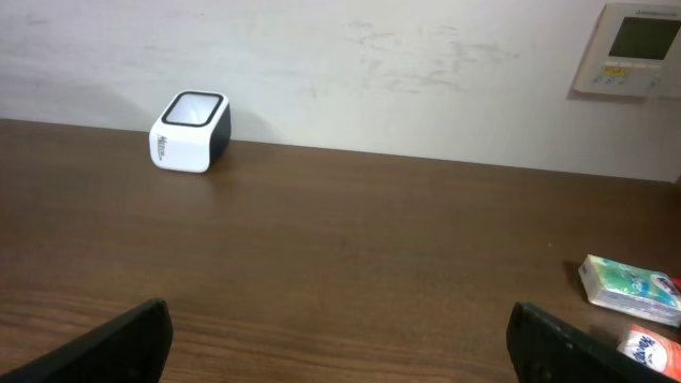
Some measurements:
Question: Which one is more in the foreground, the green-white box at (631, 288) or point (452, 101)?
Answer: the green-white box at (631, 288)

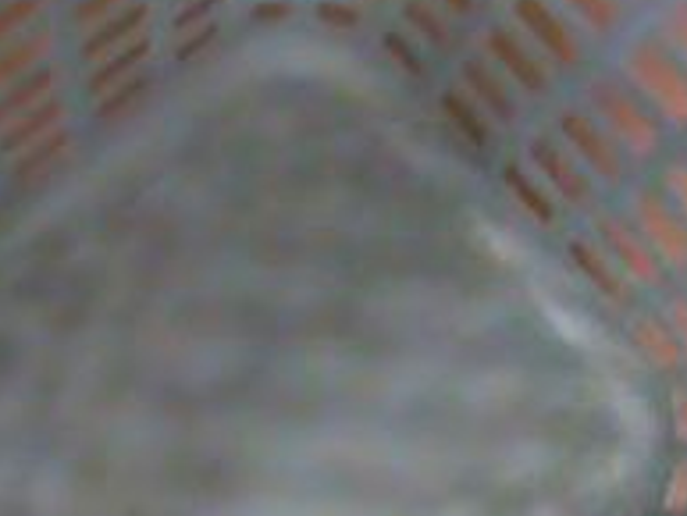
Question: Which one is more in the foreground, point (30, 40) or the grey basket at (147, 375)?
Answer: point (30, 40)

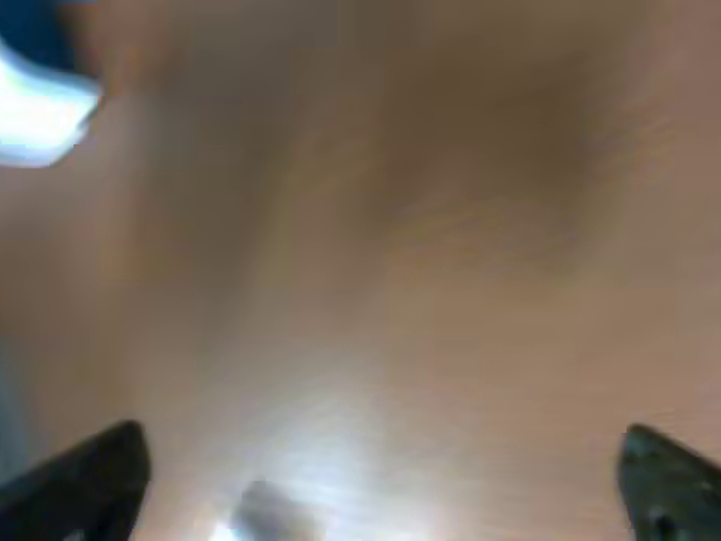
Question: Which one is more in the foreground, point (65, 478) or the desk at (508, 226)?
Answer: point (65, 478)

